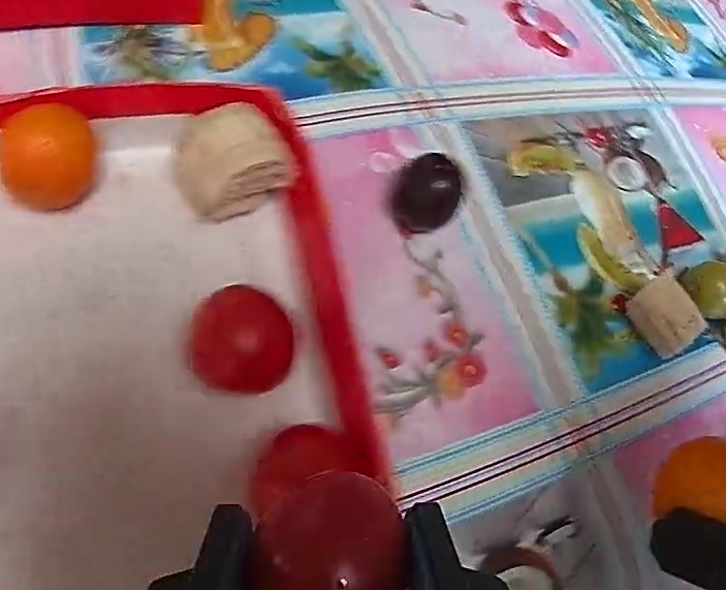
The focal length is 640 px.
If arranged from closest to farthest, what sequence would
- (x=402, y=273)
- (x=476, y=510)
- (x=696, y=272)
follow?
(x=476, y=510) < (x=402, y=273) < (x=696, y=272)

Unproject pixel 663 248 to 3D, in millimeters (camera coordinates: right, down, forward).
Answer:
(138, -24, 270)

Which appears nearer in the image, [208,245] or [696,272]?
[208,245]

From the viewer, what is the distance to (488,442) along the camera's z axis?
207 mm

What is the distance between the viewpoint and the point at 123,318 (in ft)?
0.618

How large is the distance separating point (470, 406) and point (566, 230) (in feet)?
0.307

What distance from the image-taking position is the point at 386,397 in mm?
206

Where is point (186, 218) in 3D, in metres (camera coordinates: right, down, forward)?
(-0.060, -0.027, 0.212)

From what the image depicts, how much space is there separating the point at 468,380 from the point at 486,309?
1.17 inches

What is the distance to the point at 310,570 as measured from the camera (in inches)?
3.89

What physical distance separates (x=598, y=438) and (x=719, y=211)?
0.524 feet

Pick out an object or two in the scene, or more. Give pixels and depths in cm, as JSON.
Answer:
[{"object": "red tomato", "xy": [329, 560], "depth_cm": 10.0}]

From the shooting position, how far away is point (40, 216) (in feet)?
0.642

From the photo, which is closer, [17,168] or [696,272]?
[17,168]

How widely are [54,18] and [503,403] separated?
0.801ft

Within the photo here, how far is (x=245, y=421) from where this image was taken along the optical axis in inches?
7.29

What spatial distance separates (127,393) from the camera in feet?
0.585

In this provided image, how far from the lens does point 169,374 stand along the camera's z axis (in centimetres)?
18.5
